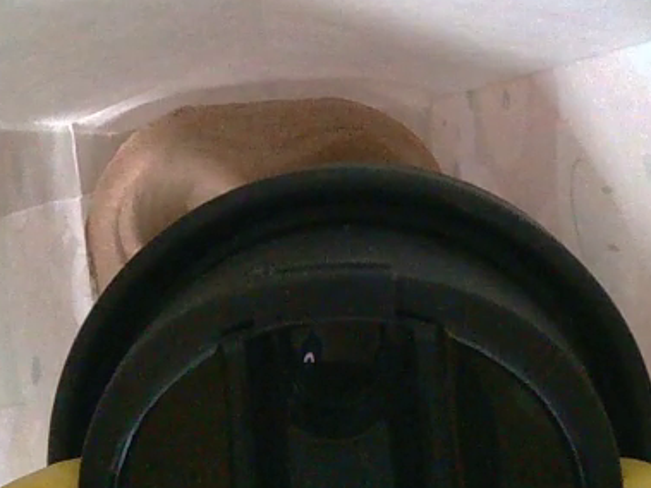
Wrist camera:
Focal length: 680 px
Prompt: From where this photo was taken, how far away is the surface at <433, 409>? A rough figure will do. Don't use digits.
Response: eight centimetres

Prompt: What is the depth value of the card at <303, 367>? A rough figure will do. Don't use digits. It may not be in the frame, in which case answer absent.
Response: absent

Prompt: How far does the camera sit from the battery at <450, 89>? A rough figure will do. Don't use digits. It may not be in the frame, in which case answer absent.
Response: absent

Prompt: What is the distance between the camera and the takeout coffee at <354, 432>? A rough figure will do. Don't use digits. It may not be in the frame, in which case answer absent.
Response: eight centimetres

